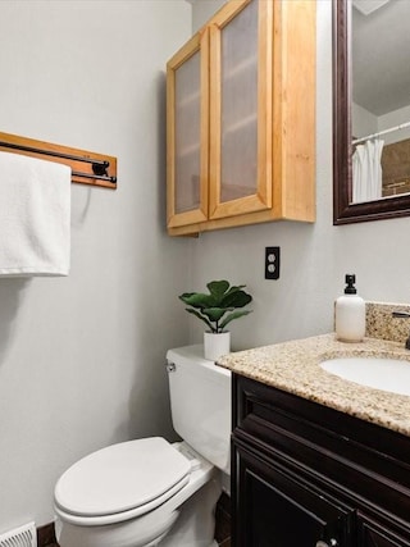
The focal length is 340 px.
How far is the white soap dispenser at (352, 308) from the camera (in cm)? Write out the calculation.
Edges: (350, 274), (350, 342)
Physical span: about 19.8 cm
Apparent span = 342 - 274 = 68 px
Distance from the camera = focal length * physical span / apparent span = 340 * 19.8 / 68 = 99.0 cm
